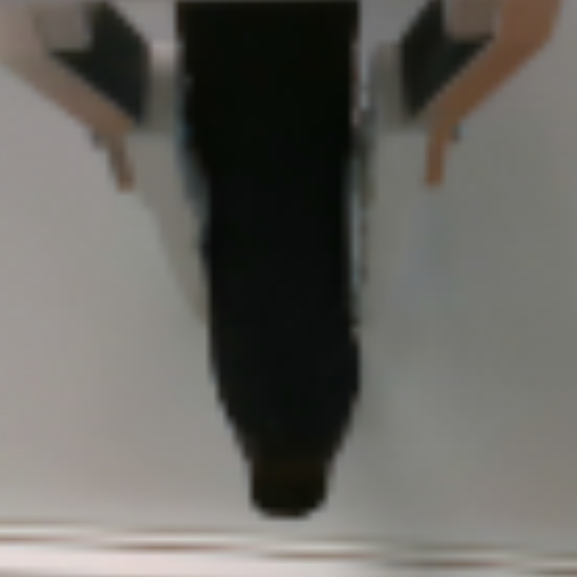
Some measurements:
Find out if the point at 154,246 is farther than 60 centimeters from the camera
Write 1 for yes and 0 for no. 0
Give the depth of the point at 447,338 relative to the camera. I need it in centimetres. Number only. 25.6
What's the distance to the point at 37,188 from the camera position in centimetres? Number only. 22.6
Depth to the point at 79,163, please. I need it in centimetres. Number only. 22.1
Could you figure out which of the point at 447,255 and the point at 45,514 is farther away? point at 45,514
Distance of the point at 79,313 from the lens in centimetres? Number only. 25.0
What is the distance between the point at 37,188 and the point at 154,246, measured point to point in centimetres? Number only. 3.3
